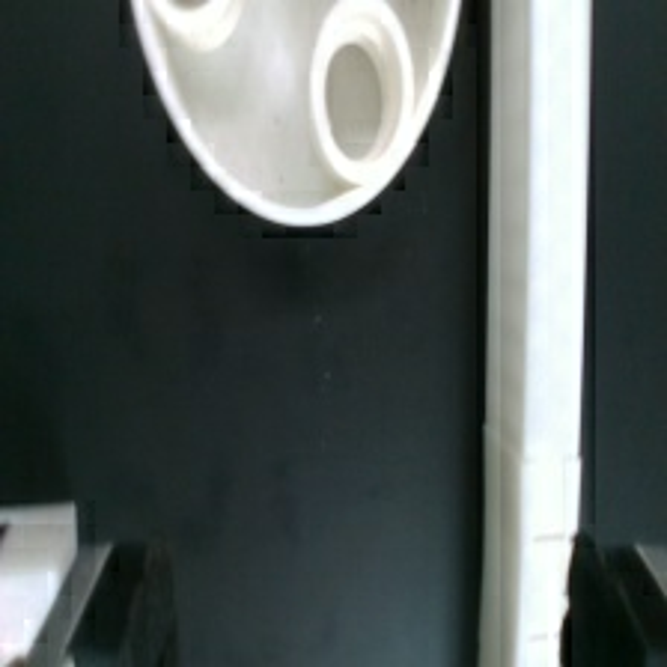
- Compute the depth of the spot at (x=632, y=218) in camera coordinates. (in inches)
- Approx. 7.5 in.
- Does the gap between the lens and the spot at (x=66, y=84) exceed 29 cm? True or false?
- False.
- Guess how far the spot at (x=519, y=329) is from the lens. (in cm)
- Approx. 16.1 cm.
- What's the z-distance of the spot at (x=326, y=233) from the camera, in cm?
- Approx. 17.5 cm.
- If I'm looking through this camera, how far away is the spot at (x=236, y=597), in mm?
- Approx. 181 mm.
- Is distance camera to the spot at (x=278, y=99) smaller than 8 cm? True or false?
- False.
